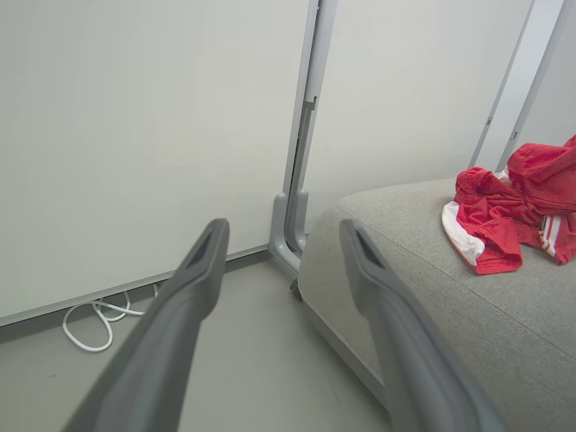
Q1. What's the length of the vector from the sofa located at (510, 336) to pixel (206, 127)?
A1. approx 59.9 centimetres

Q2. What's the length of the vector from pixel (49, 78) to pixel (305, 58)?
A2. approx 49.3 centimetres

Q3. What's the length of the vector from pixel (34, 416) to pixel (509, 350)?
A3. approx 70.2 centimetres

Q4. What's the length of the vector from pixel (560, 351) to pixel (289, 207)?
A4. approx 65.9 centimetres

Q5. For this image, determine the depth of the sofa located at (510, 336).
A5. 32.1 centimetres from the camera.

